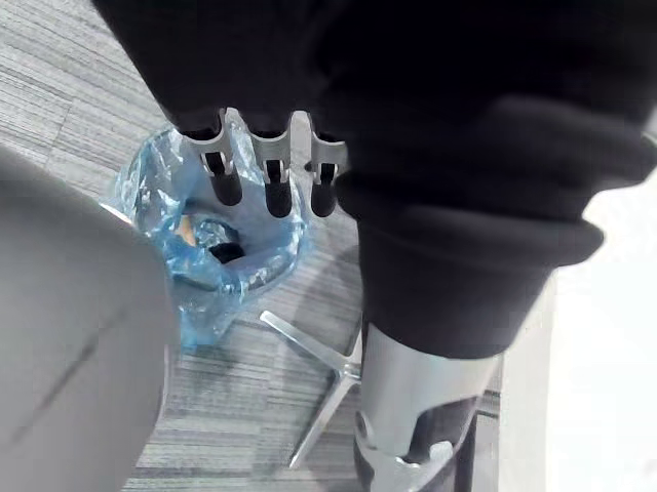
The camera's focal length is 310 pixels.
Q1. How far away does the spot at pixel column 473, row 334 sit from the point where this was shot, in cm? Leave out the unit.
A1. 6.5

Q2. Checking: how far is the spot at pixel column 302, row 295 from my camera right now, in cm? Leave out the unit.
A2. 69.2

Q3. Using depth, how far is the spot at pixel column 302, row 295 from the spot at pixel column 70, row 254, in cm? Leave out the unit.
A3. 58.1

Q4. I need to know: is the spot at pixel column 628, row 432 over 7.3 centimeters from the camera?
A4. Yes

